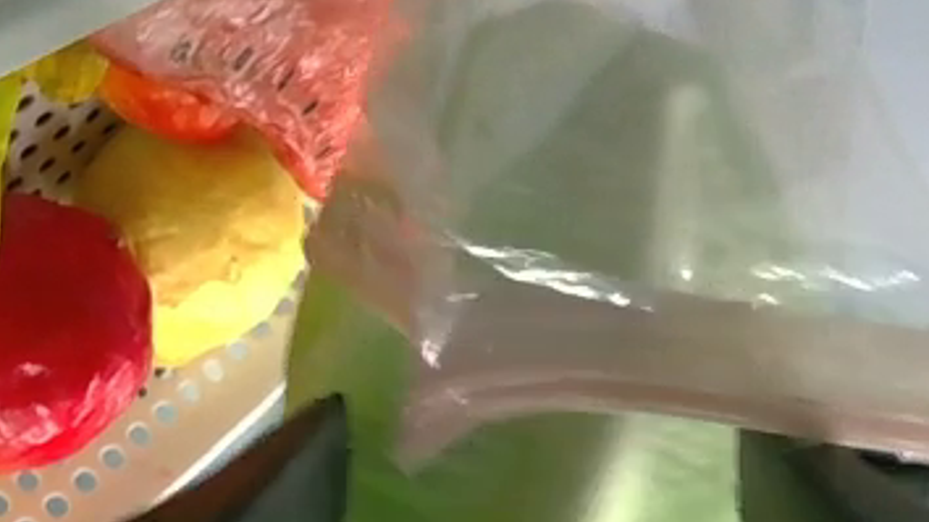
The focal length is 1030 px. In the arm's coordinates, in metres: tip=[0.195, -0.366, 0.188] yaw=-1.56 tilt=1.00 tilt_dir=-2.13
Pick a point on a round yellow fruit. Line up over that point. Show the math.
Round yellow fruit: pixel (211, 221)
Where the gripper would land: (539, 412)
Error right in the picture ≈ -0.004 m
Error up in the picture ≈ -0.153 m, ignoring height (the point only appears above the landing spot because of the viewpoint)
Picture right, in the arm's axes = (cos(yaw), sin(yaw)) = (cos(-1.56), sin(-1.56)) = (0.011, -1.000)
Picture up, in the arm's axes = (-sin(yaw), cos(yaw)) = (1.000, 0.011)
Move = error right × picture right + error up × picture up = -0.004 × (0.011, -1.000) + (-0.153) × (1.000, 0.011) = (-0.153, 0.002) m
Goal = tip + move = (0.195, -0.366) + (-0.153, 0.002) = (0.042, -0.364) m
Length of the move = √((-0.153)² + 0.002²) = 0.153 m
Lined up before the move (within 0.02 m)? 0.153 ≥ 0.02, so no
